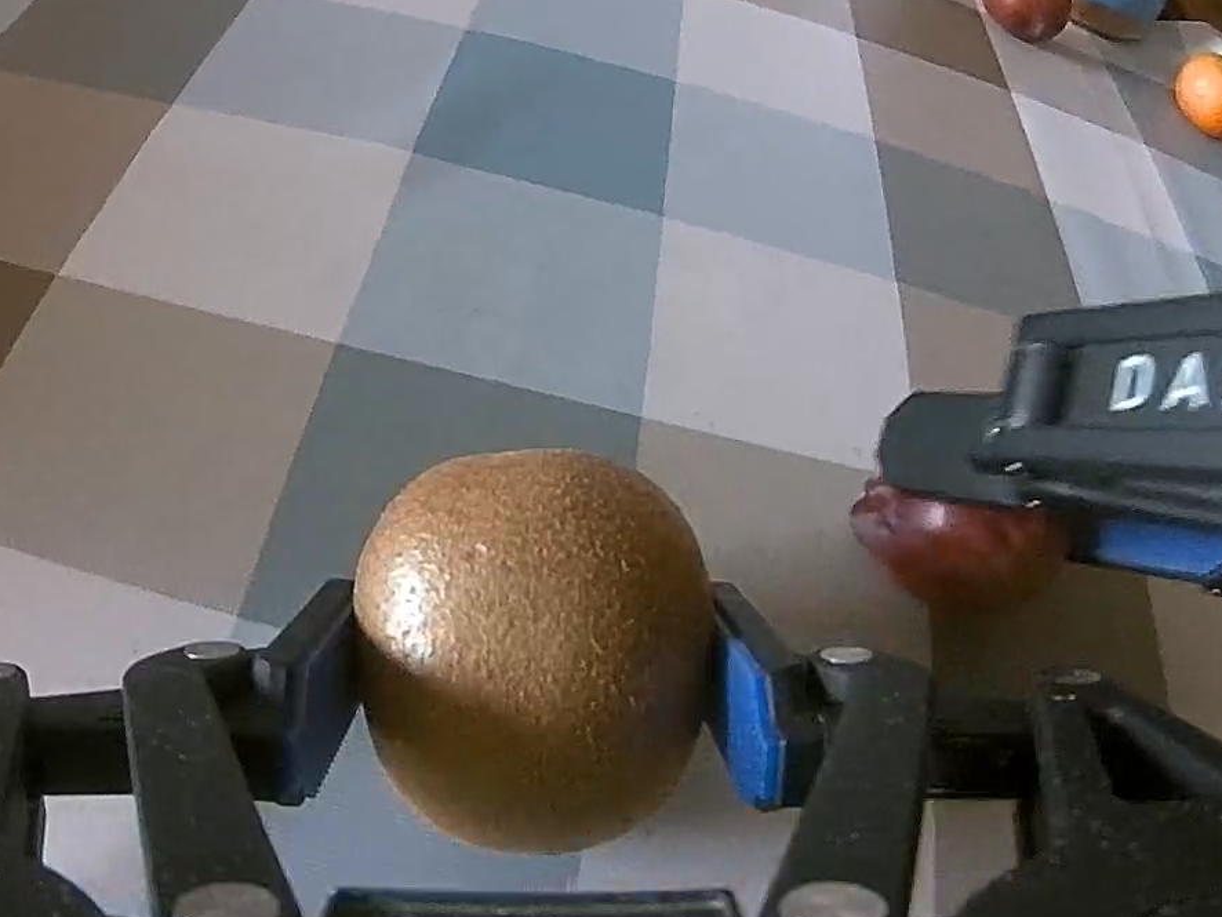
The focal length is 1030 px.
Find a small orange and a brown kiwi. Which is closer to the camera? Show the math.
Small orange: at (1211, 87), depth ≈ 35.7 cm
Brown kiwi: at (528, 590), depth ≈ 11.8 cm
Compare the depths: 11.8 < 35.7
Closer to the camera: brown kiwi
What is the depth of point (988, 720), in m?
0.089
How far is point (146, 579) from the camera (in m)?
0.166
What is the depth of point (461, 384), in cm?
20.7
